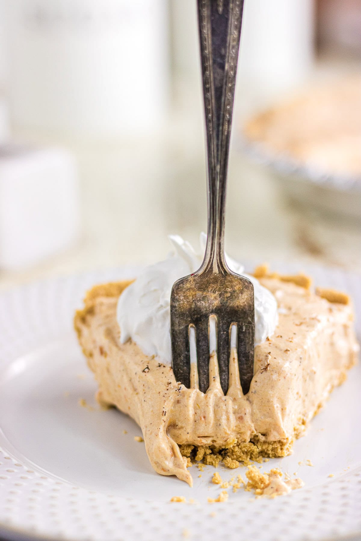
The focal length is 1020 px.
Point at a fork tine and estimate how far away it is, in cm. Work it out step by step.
Pixel: (203, 353)
Edges: (202, 317), (204, 392)
Size in the image = √((204 − 202)² + (392 − 317)²) = 75 px
True size ≈ 2.3 cm
Depth = focal length × true size ÷ size in the image = 1020 × 2.3 ÷ 75 = 31.3 cm
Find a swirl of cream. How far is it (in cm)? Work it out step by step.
Pixel: (157, 298)
Edges: (117, 309), (269, 291)
Size in the image = √((269 − 117)² + (309 − 291)²) = 153 px
True size ≈ 5.0 cm
Depth = focal length × true size ÷ size in the image = 1020 × 5.0 ÷ 153 = 33.3 cm
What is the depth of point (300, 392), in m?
0.325
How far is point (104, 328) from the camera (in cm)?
34.4
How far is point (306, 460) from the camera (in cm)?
31.4
